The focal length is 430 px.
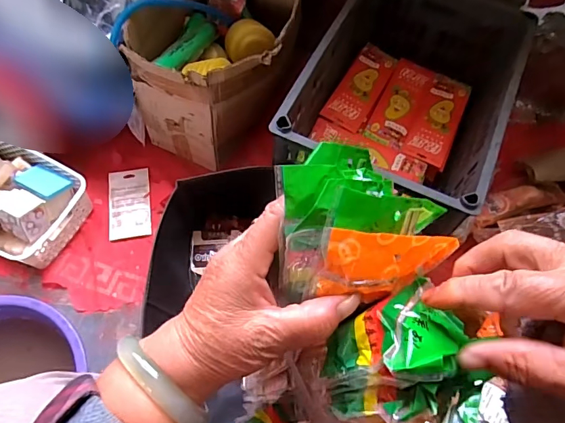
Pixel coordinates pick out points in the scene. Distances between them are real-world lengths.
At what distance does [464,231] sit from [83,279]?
750 mm

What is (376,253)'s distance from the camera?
0.770 ft

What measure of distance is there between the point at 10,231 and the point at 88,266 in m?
0.152

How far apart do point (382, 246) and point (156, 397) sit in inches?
5.91

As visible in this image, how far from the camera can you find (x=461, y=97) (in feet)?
3.190

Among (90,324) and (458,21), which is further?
(458,21)

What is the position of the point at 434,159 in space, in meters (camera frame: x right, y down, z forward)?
(0.319, -0.110, 0.894)

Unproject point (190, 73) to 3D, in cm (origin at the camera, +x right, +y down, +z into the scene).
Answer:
(-15.2, -22.8, 70.6)

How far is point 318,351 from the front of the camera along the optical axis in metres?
0.269

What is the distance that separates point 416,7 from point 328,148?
819 mm

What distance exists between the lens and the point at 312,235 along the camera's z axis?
237 mm

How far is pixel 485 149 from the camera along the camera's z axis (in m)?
0.680

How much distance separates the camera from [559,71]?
3.337 feet

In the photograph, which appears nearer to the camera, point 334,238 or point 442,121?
point 334,238

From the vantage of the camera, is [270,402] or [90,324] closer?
[270,402]

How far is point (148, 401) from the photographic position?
9.21 inches

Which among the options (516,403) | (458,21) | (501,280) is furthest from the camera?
(458,21)

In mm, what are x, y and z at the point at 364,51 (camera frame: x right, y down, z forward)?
(193, -377, 1001)

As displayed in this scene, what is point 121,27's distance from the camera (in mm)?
737

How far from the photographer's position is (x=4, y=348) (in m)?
0.715

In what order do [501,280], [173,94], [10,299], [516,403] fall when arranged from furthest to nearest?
1. [173,94]
2. [10,299]
3. [516,403]
4. [501,280]

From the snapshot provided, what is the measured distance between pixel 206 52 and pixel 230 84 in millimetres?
185

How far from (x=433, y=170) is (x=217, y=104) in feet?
1.548
